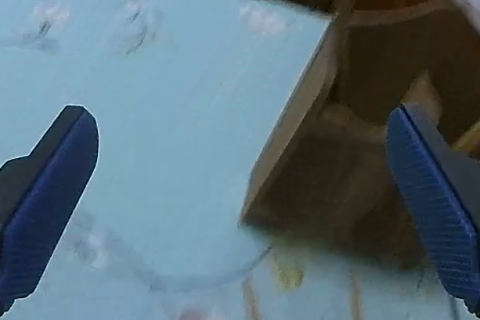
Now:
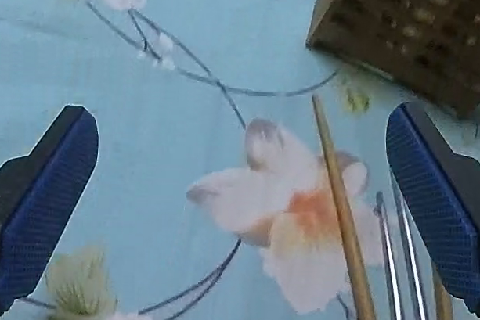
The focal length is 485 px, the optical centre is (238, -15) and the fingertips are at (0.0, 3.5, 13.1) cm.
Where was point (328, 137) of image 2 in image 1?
[259, 319]
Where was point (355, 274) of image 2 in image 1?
out of view
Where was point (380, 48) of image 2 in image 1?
[316, 220]
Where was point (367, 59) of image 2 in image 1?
[303, 230]
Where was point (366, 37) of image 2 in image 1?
[299, 214]
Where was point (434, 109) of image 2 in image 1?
[374, 266]
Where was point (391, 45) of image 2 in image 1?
[325, 219]
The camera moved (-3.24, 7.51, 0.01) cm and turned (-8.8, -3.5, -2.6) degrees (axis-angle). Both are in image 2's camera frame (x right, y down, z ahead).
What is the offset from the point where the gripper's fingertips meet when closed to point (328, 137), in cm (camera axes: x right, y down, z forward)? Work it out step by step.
Same point in image 1: (259, 319)
Lens distortion: too large to triangulate
Depth ~ 27.0 cm
Right of the camera ~ 5.3 cm
Down from the camera ~ 8.9 cm
Offset = (right, down, depth) - fingertips = (5.3, 8.9, 27.0) - (0.0, 3.5, 13.1) = (5.3, 5.4, 13.9) cm
Would closing now pinch that exact spot? no
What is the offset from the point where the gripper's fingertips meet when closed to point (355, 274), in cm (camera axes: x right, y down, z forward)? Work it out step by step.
Same point in image 1: out of view, so can't triangulate
Depth ~ 20.4 cm
Right of the camera ~ 5.8 cm
Down from the camera ~ 14.3 cm
Offset = (right, down, depth) - fingertips = (5.8, 14.3, 20.4) - (0.0, 3.5, 13.1) = (5.8, 10.8, 7.3) cm
Would closing now pinch that exact spot? no
